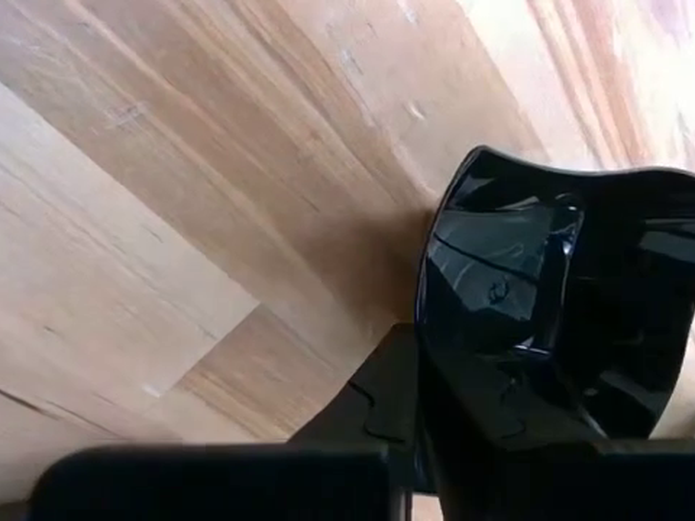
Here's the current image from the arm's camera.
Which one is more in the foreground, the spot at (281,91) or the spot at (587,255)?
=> the spot at (281,91)
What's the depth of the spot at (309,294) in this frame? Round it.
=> 13 cm
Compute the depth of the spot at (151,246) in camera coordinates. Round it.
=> 11 cm
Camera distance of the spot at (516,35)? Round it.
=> 12 cm
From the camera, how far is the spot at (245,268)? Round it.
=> 12 cm
